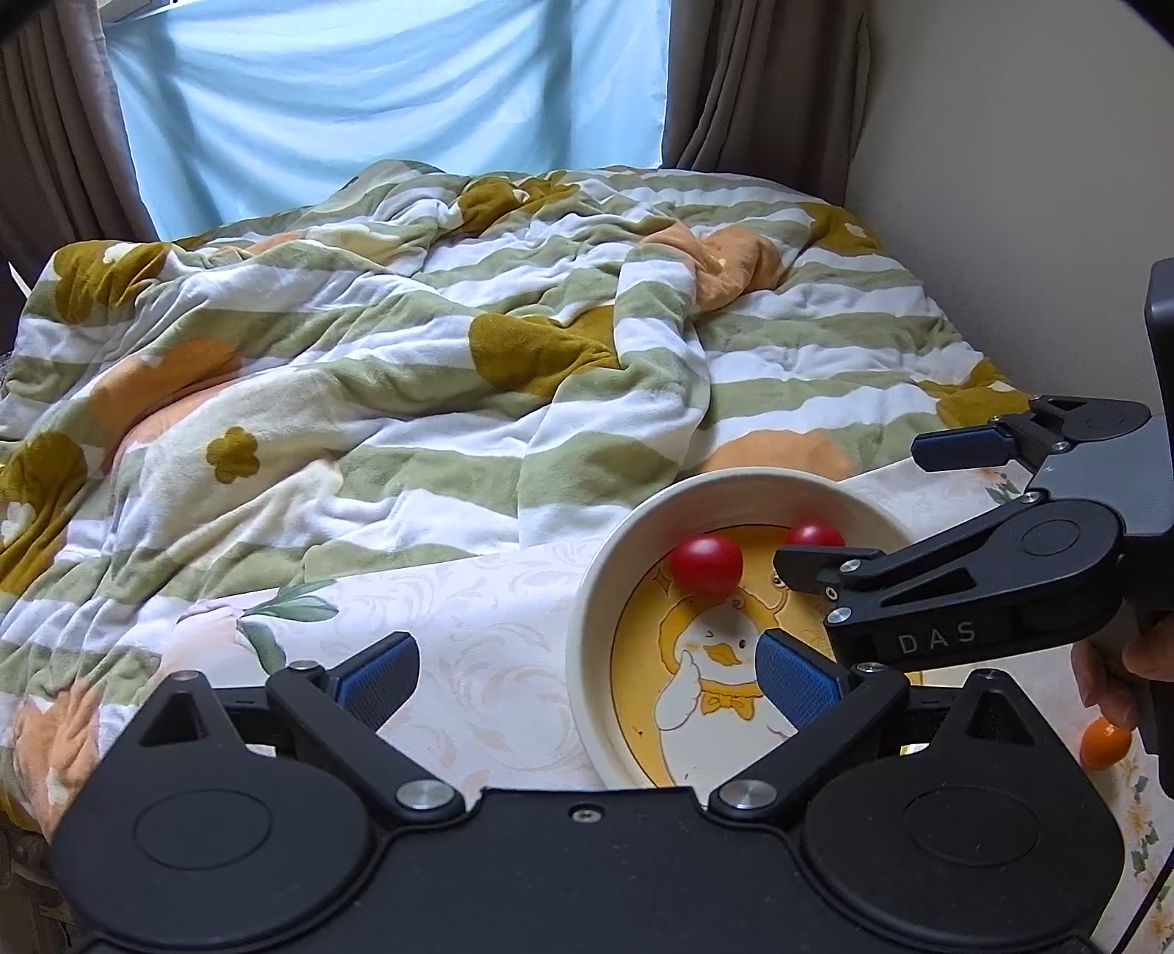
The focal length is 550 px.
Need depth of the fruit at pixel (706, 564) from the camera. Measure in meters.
That's 0.25 m.

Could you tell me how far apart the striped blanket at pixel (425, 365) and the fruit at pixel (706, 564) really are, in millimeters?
Close to 445 mm.

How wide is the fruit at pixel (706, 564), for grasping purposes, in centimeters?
Something like 4 cm.

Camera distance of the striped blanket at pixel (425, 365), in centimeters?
The camera is 58 cm from the striped blanket at pixel (425, 365).

